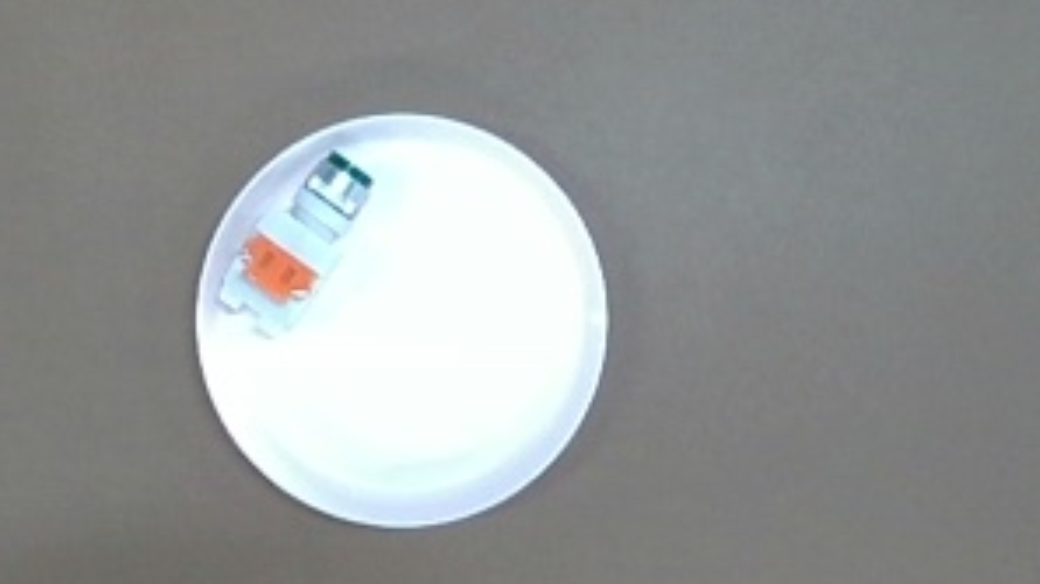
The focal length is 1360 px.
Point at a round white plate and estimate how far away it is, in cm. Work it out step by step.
Location: (428, 382)
Edges: (400, 117), (400, 526)
Size in pixels = 526 − 117 = 409 px
Actual size ≈ 18.5 cm
Distance = focal length × actual size ÷ size in pixels = 1360 × 18.5 ÷ 409 = 61.5 cm
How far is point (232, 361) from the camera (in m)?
0.620
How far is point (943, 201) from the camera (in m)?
0.616
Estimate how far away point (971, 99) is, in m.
0.610
